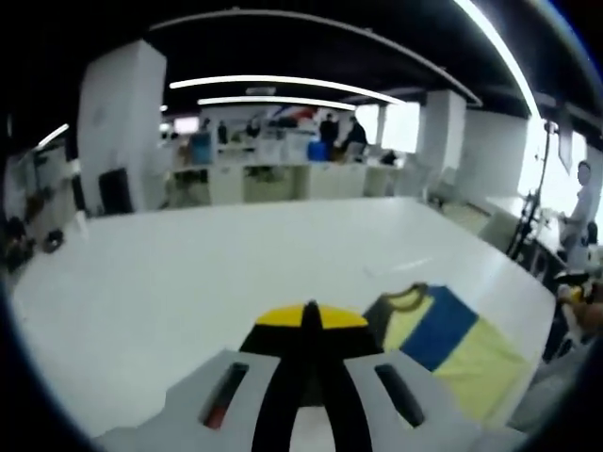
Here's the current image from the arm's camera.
pixel (438, 72) camera range ... 2.28 m
the shirt at pixel (451, 339) camera range ... 0.30 m
pixel (384, 110) camera range ... 6.00 m
pixel (442, 252) camera range ... 0.64 m
pixel (330, 61) camera range ... 3.42 m
pixel (219, 122) camera range ... 5.79 m
pixel (254, 183) depth ... 4.29 m
